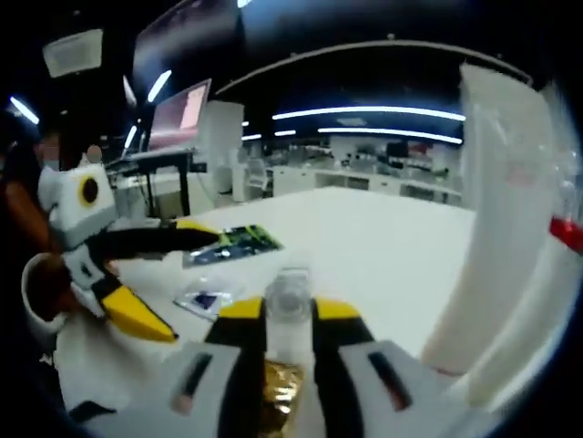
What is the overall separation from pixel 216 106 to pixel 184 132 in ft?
14.55

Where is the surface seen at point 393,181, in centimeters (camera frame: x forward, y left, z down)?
(198.2, -122.4, -41.7)

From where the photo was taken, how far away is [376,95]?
3.19 metres

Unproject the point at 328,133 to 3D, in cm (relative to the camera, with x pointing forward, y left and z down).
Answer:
(463.6, -101.6, -218.6)

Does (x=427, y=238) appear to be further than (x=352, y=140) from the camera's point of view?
No

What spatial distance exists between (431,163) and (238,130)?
16.353 ft

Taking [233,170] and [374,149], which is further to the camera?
[374,149]

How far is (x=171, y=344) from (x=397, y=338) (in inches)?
7.54

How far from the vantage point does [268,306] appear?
11.3cm

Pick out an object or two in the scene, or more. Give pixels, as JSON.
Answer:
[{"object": "tall white tube", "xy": [496, 228]}, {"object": "red-collared bottle", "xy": [567, 228]}]

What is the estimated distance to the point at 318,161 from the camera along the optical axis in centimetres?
484.4

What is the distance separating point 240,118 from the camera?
14.272ft

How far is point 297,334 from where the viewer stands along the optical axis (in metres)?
0.14

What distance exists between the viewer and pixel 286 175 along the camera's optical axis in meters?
2.84

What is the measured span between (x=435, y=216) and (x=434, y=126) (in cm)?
472.4

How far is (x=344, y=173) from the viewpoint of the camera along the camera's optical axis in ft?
8.57

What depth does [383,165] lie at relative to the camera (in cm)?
428.7

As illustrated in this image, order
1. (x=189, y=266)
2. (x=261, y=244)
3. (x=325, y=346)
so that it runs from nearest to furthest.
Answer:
(x=325, y=346), (x=189, y=266), (x=261, y=244)
